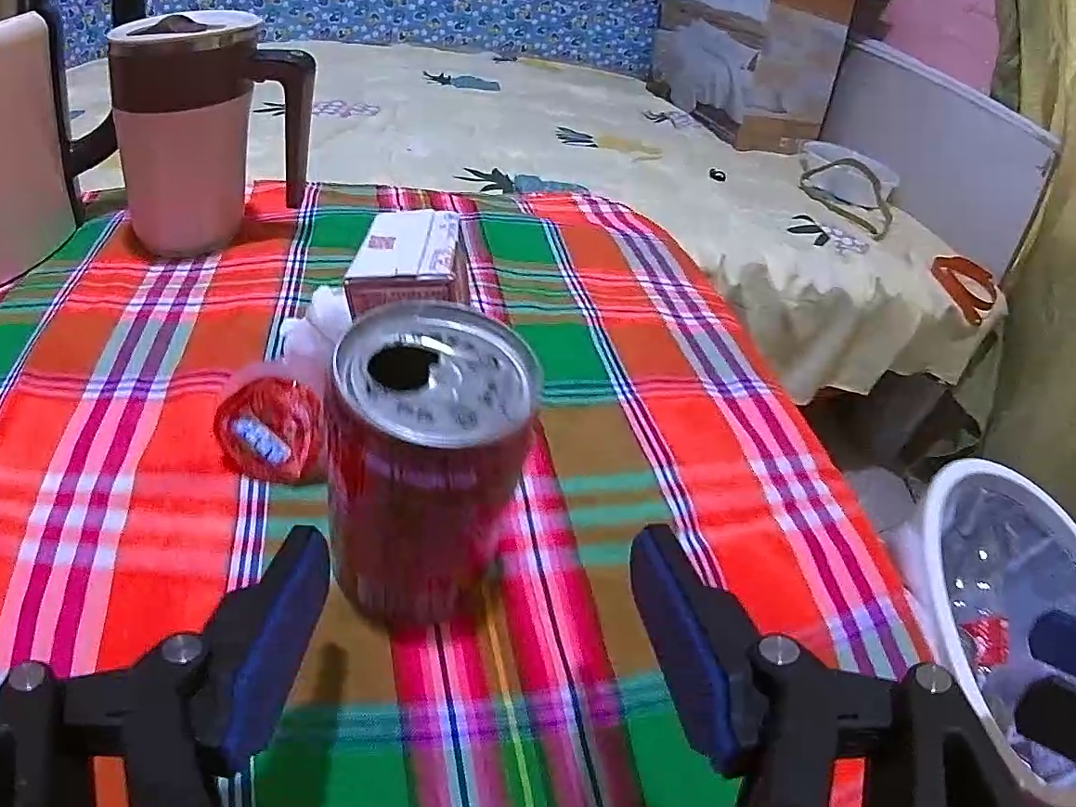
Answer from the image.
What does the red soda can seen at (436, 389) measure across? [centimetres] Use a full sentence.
To fit around the red soda can seen at (436, 389), the fingers should spread 4.4 centimetres.
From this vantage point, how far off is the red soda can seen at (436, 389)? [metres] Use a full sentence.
From where the picture was taken, the red soda can seen at (436, 389) is about 0.126 metres away.
